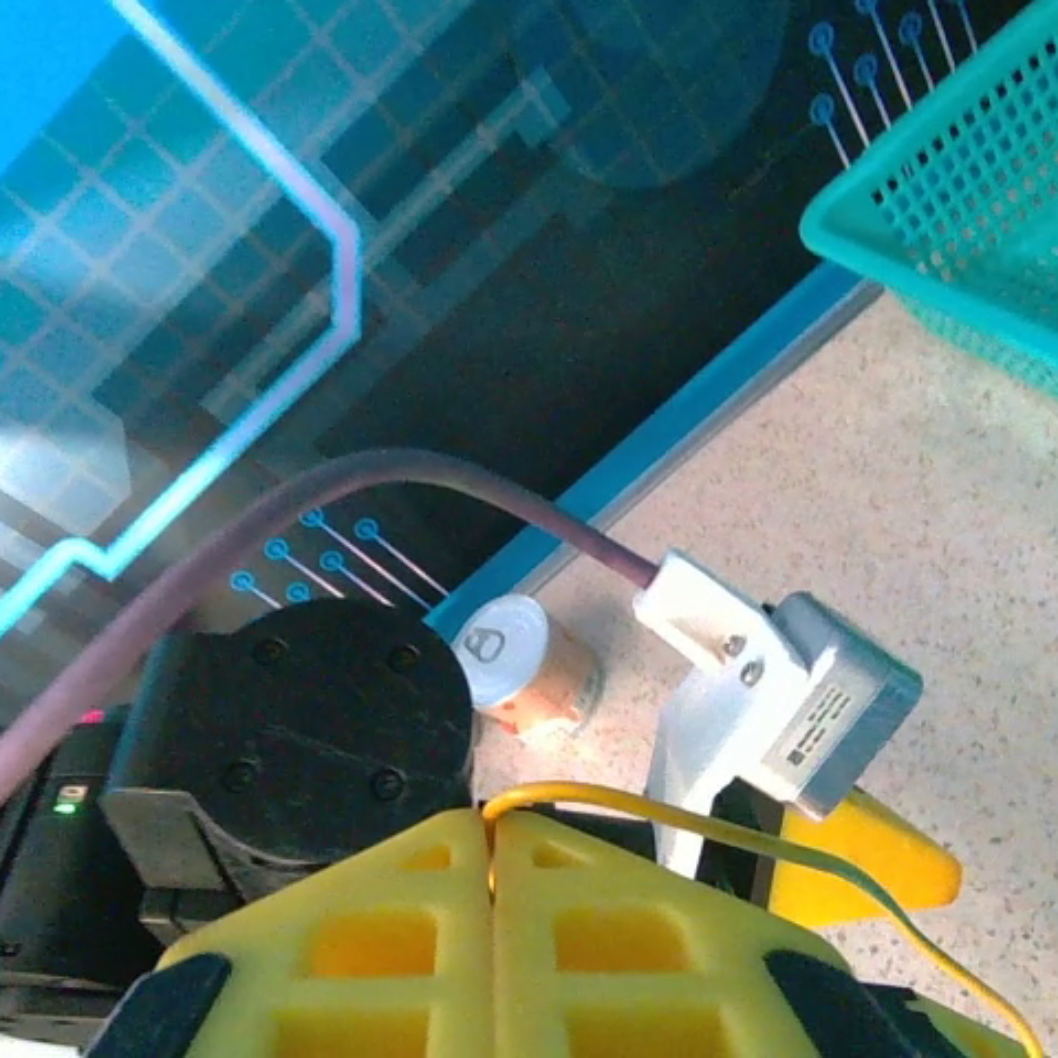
Query: Give me the range from the camera to the small white can seen at (523, 664). No need to be exact.
Result: approximately 50 centimeters
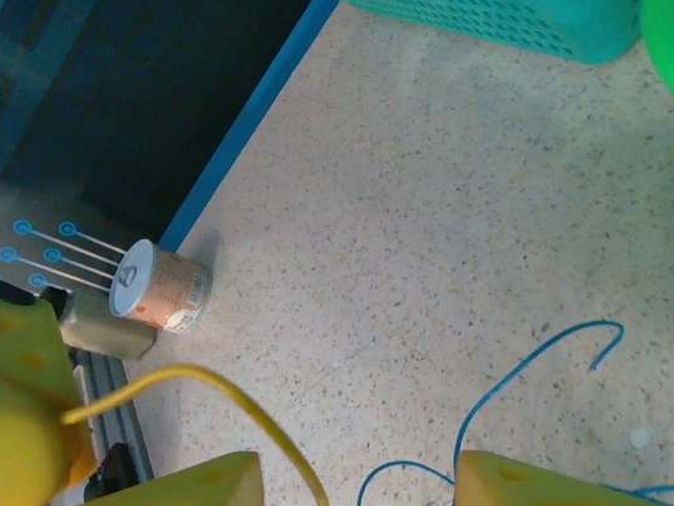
Query: Give me the range from the camera to the small can seen at (159, 286). No need to be exact.
Result: approximately 42 centimeters
